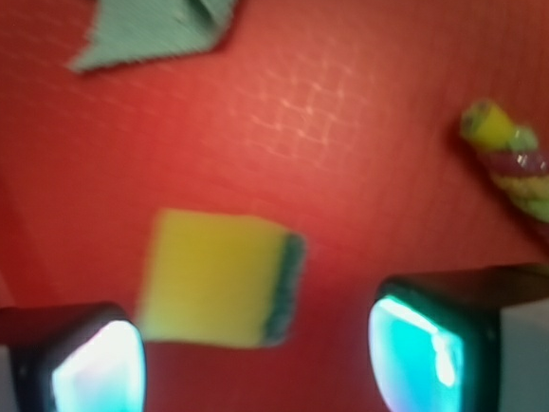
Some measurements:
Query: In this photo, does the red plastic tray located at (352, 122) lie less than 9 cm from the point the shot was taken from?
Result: No
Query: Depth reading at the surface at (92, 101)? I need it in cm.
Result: 12.0
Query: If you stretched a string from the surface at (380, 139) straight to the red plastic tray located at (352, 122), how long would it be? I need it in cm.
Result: 1.2
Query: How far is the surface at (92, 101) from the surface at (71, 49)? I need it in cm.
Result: 2.4
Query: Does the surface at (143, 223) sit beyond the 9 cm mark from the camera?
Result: Yes
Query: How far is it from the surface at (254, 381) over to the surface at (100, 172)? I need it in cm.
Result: 10.4
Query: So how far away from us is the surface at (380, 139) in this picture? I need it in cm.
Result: 12.0
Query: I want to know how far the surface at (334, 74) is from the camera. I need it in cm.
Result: 12.0
